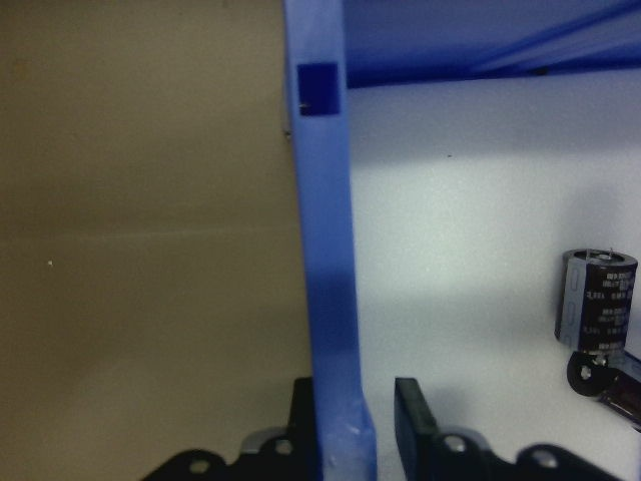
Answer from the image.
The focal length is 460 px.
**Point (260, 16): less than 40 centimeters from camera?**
Yes.

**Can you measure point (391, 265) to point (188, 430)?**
~12.9 centimeters.

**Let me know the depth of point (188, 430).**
~22.9 centimeters.

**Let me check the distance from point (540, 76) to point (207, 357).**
~20.1 centimeters.

